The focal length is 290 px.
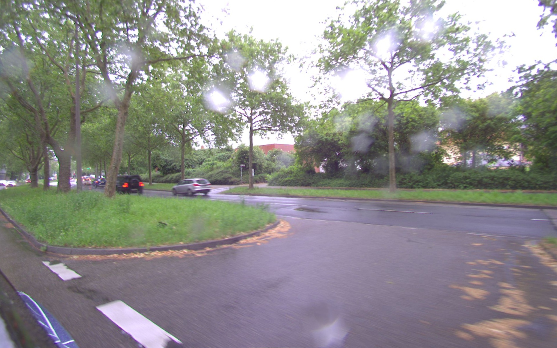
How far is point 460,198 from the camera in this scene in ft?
47.5

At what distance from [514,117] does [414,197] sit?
9.45m

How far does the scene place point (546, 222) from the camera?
8.96 meters

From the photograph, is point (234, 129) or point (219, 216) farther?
point (234, 129)

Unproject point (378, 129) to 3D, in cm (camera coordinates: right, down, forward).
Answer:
(925, -373, 2570)

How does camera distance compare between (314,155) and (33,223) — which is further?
(314,155)

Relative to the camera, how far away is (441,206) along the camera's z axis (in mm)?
13921

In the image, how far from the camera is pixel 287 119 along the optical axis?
26.5m

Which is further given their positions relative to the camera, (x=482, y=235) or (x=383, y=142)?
(x=383, y=142)

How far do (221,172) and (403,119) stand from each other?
2678cm

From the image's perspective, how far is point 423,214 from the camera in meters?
11.2

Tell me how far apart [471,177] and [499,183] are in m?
1.51

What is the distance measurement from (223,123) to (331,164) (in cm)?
1357

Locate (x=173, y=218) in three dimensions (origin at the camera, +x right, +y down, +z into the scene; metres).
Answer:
(-2.63, 1.16, 7.57)

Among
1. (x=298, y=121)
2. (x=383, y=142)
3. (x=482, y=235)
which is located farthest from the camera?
(x=298, y=121)

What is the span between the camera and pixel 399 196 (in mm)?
16228

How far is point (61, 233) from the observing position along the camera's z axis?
648 cm

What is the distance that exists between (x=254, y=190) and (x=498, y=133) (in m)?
21.8

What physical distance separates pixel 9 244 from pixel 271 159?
3903 centimetres

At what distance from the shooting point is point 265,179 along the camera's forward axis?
131ft

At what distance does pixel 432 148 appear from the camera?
29620 mm

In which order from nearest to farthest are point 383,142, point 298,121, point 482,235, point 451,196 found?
point 482,235 < point 451,196 < point 383,142 < point 298,121

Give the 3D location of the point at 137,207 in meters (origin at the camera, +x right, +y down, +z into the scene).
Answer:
(-4.70, 1.15, 9.96)
